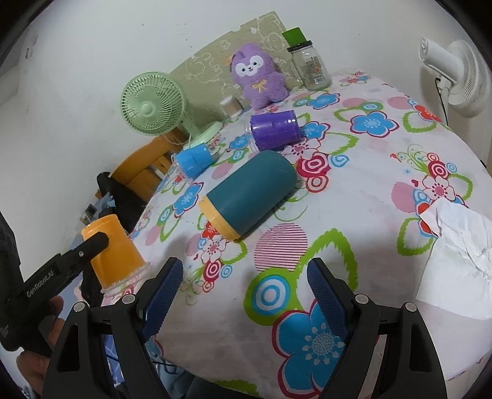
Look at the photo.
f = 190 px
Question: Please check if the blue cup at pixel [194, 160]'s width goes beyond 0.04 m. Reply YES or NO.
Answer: YES

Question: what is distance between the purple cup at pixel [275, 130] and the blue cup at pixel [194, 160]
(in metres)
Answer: 0.20

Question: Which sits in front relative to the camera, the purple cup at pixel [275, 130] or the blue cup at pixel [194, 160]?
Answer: purple cup

